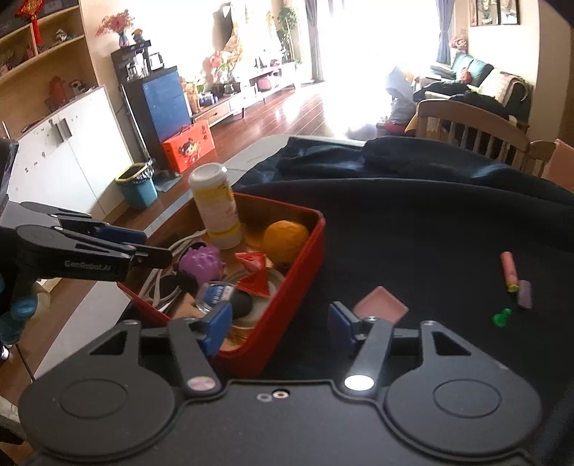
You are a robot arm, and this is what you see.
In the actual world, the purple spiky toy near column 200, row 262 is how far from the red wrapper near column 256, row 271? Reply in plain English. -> Looks like 68 mm.
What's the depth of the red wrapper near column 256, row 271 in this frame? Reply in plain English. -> Approximately 265 mm.
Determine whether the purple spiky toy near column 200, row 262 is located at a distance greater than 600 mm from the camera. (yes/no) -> no
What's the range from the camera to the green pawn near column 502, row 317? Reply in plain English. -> Depth: 216 mm.
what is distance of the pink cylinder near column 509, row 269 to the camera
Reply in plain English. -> 254 mm from the camera.
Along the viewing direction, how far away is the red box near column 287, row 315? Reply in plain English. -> 260 mm from the camera.
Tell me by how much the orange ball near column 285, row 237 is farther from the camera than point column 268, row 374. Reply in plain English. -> 48 mm behind.
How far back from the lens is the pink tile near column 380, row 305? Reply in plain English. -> I'd say 265 mm.
